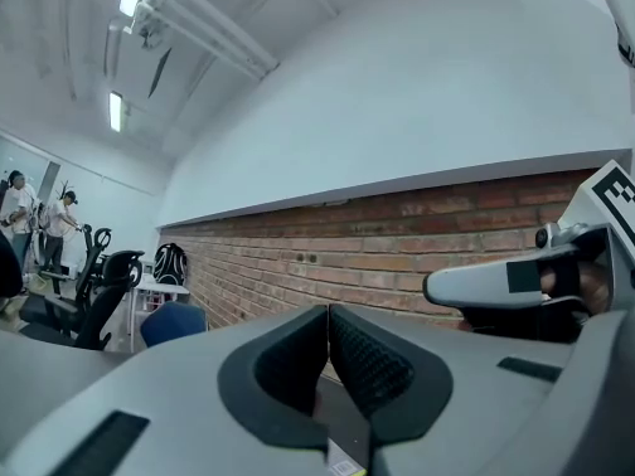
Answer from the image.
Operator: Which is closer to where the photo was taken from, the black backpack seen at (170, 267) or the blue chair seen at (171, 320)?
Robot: the blue chair
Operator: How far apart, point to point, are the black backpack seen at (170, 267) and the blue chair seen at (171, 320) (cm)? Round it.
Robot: 99 centimeters
